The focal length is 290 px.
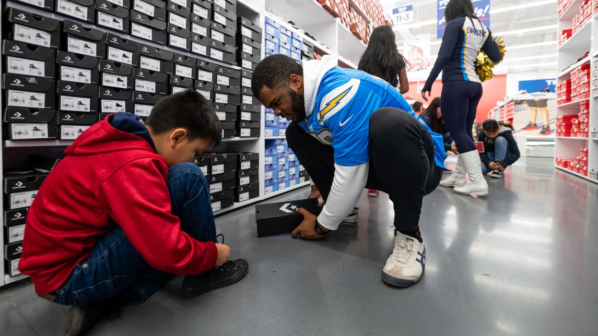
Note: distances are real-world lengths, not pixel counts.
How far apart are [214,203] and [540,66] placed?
655 inches

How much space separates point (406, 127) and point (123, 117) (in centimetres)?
77

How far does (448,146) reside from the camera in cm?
331

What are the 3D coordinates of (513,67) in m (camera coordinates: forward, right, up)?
(13.40, 9.99, 4.68)

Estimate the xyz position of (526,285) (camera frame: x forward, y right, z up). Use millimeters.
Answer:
(867, 684, -354)

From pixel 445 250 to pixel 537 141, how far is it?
7.52m

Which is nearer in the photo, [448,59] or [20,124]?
[20,124]

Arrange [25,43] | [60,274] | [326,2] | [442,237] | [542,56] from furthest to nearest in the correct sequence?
[542,56] > [326,2] > [442,237] > [25,43] > [60,274]

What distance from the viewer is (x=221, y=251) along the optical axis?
31.3 inches

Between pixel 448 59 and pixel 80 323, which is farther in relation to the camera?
pixel 448 59

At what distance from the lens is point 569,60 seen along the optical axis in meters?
3.90

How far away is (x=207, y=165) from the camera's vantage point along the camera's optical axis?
1.60 metres

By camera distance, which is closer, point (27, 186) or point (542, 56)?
point (27, 186)

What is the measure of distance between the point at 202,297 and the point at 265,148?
1.39 m

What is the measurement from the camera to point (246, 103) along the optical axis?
73.2 inches

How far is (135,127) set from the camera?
673 mm

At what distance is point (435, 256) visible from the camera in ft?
3.52

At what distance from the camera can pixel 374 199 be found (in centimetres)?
209

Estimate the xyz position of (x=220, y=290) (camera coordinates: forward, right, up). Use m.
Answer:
(0.87, -0.23, -0.36)

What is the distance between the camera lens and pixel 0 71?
849mm

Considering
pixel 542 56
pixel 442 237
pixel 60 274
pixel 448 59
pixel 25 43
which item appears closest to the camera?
pixel 60 274

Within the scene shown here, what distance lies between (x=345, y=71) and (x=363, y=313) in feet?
2.50

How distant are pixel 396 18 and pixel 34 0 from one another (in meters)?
6.94
